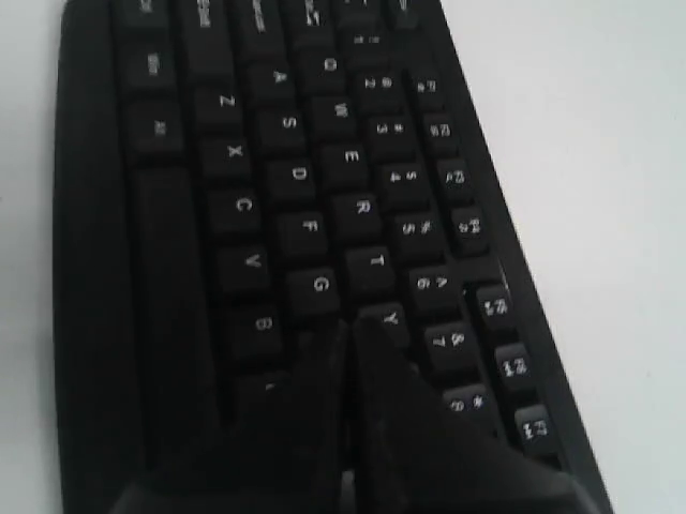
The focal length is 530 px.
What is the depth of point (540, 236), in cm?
20.9
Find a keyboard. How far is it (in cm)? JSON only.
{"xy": [274, 170], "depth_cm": 16.5}
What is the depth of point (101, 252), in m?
0.147
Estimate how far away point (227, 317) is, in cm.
14.5
